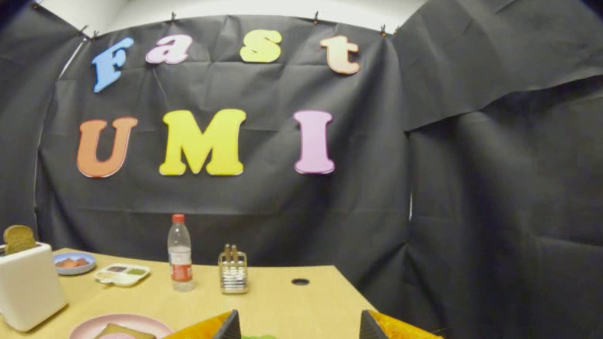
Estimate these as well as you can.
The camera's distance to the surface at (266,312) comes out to 46.3 cm.
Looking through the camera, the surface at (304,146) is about 105.6 cm away.
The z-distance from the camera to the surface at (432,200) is 88.1 cm.
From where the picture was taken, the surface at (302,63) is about 112.2 cm away.
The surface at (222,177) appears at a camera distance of 98.4 cm.
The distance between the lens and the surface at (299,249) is 100.4 cm.
